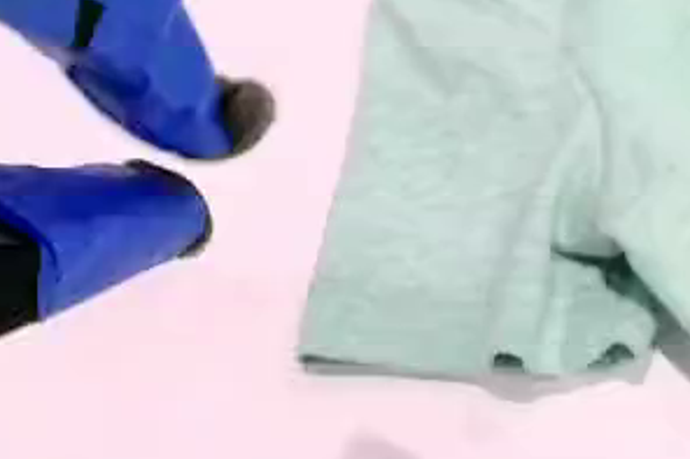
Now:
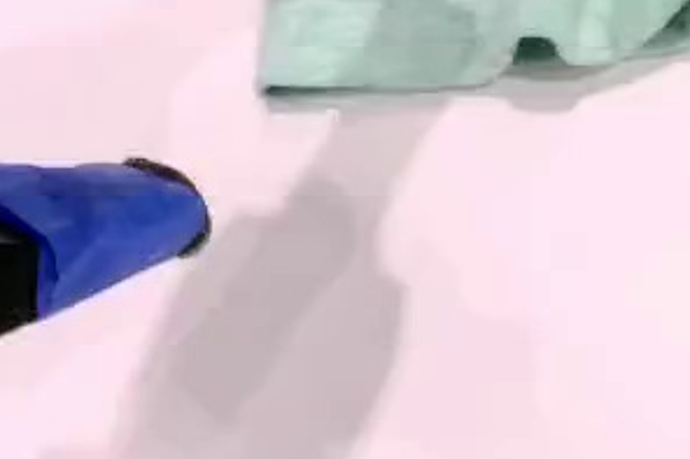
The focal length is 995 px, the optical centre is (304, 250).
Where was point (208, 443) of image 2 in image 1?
out of view
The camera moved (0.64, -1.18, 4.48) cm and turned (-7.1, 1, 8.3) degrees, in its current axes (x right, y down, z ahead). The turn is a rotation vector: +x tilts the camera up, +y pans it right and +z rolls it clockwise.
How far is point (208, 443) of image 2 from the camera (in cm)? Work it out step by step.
In image 1: out of view, so can't triangulate
Depth by eye: about 16.1 cm
